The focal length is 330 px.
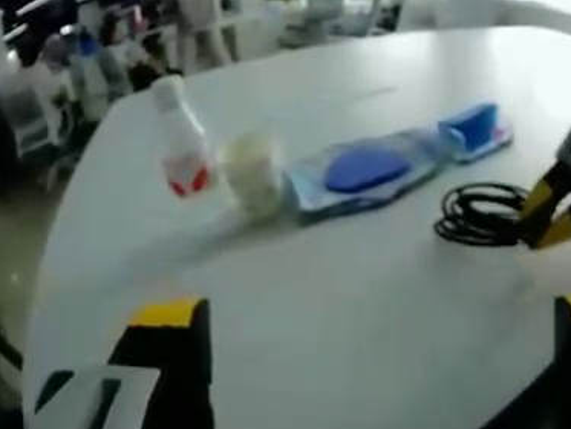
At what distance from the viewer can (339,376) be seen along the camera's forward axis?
0.724 ft

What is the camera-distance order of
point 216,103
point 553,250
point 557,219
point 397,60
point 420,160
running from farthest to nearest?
point 397,60 → point 216,103 → point 420,160 → point 553,250 → point 557,219

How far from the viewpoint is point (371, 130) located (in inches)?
19.91

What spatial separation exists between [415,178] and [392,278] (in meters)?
0.150

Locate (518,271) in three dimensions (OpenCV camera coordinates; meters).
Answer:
(0.207, 0.062, 0.240)

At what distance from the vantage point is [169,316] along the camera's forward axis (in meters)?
0.099

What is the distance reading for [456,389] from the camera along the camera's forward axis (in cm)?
18.5

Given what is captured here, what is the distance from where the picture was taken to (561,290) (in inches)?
8.18

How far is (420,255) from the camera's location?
290 millimetres

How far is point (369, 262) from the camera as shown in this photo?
300 mm

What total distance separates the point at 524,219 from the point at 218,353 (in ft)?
0.896

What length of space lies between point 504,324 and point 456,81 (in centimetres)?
63.0

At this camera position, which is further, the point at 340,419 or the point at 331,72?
the point at 331,72

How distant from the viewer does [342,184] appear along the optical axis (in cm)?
38.1

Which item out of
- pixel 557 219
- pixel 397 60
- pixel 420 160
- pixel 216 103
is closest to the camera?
pixel 557 219

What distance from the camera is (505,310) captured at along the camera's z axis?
0.715 feet

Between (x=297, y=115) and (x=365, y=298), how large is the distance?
42.3cm

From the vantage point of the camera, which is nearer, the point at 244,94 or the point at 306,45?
the point at 244,94

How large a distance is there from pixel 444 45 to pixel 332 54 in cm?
41.6

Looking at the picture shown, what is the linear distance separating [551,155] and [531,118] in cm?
14.1

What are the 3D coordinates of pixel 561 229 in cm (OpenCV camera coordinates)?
(19.6, 1.9, 17.4)

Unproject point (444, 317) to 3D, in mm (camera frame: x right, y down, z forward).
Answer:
(123, 89, 233)

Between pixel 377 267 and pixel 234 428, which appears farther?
pixel 377 267
